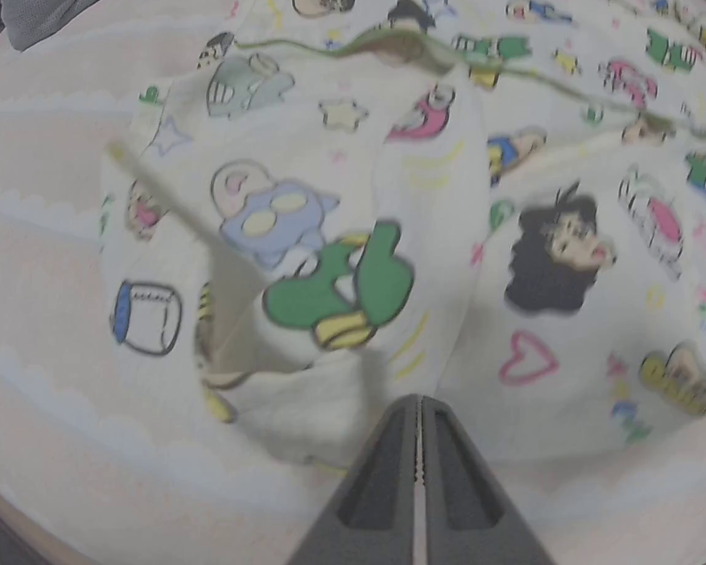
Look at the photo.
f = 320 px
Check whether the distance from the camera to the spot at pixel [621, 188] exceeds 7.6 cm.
Yes

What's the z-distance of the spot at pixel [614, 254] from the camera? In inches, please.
Depth: 4.4 in.

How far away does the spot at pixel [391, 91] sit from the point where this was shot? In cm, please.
It's 14.1 cm away.

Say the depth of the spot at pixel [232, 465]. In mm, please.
Looks like 105 mm.

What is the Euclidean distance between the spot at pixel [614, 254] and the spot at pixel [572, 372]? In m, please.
Estimated: 0.058 m.

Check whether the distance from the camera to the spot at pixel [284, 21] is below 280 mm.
Yes

